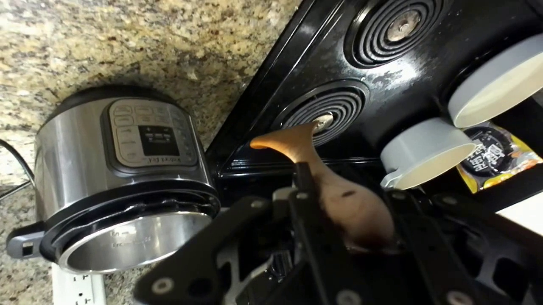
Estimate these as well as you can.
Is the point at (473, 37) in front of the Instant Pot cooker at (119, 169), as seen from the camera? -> no
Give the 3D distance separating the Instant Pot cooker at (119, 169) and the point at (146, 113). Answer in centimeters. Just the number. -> 9
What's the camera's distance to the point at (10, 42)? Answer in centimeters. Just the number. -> 35
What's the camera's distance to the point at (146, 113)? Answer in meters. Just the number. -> 0.41
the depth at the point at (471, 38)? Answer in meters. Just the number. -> 0.60
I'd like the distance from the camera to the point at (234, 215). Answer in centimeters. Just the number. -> 11
